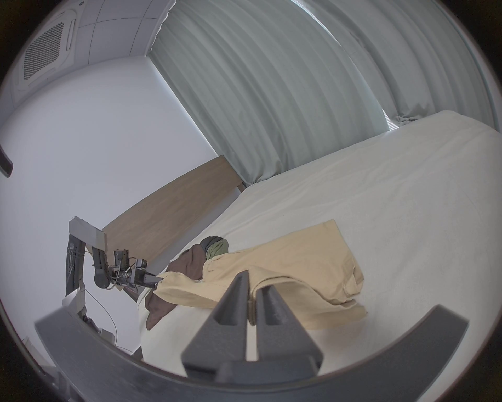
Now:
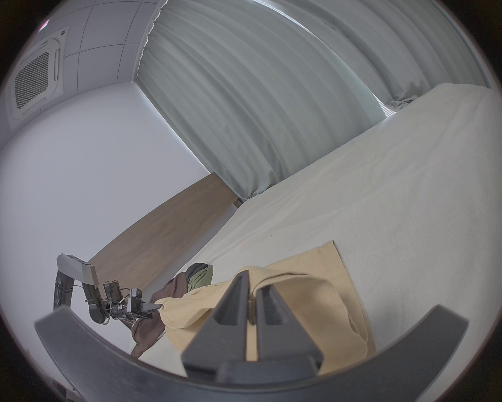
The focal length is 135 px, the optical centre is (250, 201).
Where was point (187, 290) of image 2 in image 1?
[206, 259]
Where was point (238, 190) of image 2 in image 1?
[244, 175]
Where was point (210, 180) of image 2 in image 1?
[219, 162]
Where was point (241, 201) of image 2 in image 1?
[245, 185]
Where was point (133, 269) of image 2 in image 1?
[142, 241]
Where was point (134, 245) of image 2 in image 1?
[144, 219]
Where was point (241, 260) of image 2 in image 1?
[255, 235]
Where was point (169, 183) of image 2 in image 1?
[179, 162]
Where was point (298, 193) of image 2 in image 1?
[304, 184]
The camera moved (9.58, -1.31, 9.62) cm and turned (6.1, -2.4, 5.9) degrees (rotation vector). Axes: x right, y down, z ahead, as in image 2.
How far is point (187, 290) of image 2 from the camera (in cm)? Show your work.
In image 1: (206, 259)
Lens distortion: too large to triangulate
Depth by eye ≈ 42.8 cm
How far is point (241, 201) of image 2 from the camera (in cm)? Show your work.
In image 1: (245, 185)
Lens distortion: small
Corrected for the turn = (245, 185) rotated by (-6.1, 2.4, -5.9) degrees = (250, 200)
Parallax in x = 250 − 241 = 9 px, too small to triangulate
Depth by eye ≈ 146.4 cm
